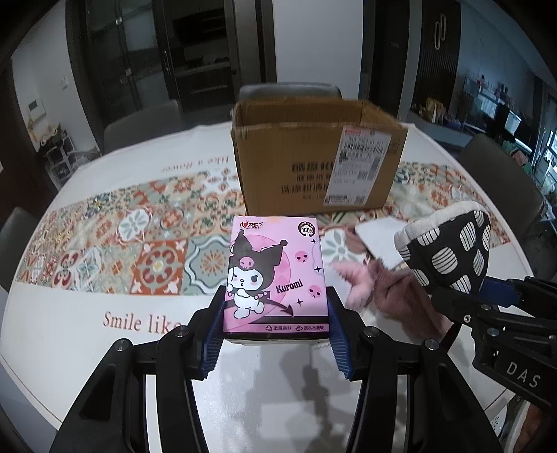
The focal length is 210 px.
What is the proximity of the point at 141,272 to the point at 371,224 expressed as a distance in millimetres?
354

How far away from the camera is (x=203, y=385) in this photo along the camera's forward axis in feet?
0.611

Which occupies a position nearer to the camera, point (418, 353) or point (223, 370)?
point (418, 353)

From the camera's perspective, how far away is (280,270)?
0.337 feet

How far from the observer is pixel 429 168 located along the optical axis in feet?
1.411

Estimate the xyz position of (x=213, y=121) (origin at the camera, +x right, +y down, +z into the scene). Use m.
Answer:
(-0.811, -1.505, 2.410)

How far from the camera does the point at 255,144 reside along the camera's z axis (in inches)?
9.07

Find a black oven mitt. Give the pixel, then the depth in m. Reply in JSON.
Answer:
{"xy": [449, 251], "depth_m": 0.100}

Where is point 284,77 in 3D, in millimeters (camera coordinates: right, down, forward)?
(59, -1051, 1123)

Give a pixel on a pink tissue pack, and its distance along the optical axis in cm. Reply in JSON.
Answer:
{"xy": [277, 275], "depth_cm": 10.1}

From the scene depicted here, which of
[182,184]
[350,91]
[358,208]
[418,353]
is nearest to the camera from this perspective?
[418,353]

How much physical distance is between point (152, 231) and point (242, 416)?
318mm

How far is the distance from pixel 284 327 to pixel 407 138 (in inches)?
28.11

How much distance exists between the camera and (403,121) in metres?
2.102

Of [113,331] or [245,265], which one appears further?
[113,331]

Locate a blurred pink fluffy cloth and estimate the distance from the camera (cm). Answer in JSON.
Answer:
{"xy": [383, 289], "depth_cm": 20.9}

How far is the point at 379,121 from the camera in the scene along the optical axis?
28.1cm

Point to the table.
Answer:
(87, 348)

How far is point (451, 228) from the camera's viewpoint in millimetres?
99

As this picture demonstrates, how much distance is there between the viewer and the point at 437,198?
35.7 cm

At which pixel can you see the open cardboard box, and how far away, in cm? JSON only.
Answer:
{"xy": [313, 164], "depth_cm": 25.8}

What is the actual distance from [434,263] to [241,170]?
230mm
